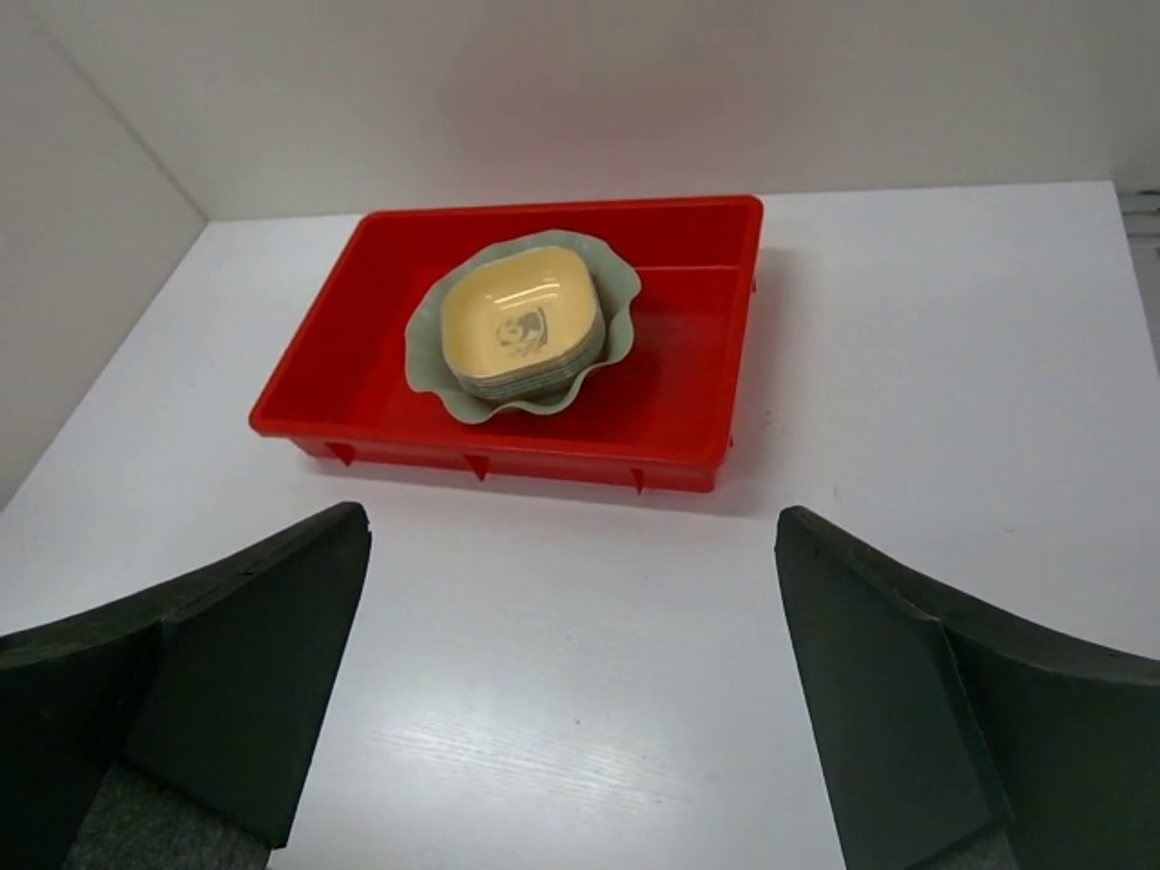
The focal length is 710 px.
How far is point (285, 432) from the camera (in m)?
0.631
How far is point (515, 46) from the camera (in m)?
0.685
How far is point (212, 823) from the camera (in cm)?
9.0
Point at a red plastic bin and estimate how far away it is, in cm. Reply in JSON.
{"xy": [646, 425], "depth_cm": 62.7}
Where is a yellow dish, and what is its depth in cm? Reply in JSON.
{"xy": [521, 312], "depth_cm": 69.1}
